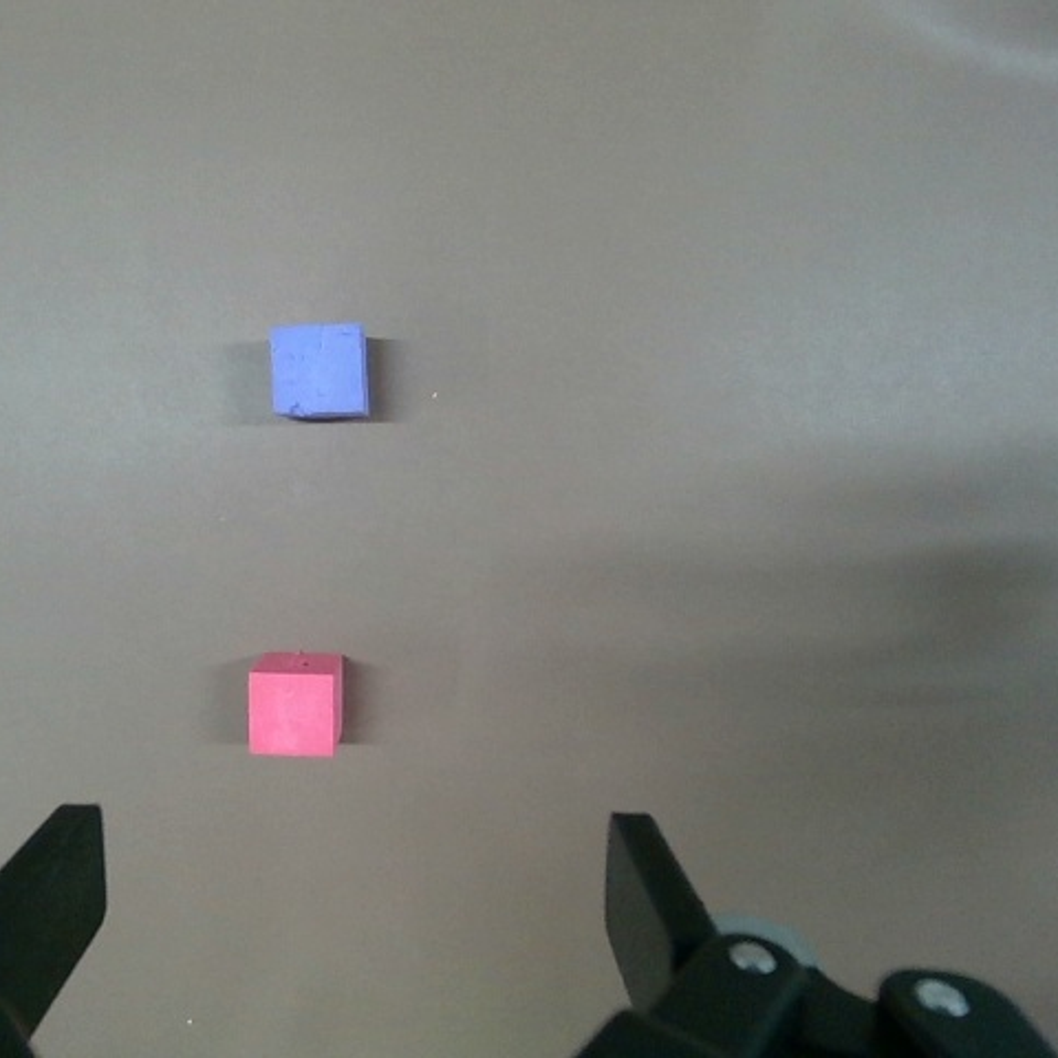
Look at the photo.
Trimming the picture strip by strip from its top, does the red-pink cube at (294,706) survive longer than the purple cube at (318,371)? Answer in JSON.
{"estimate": "yes"}
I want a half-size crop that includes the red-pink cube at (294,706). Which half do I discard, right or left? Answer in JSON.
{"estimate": "right"}
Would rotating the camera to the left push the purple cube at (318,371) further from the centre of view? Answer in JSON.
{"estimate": "no"}
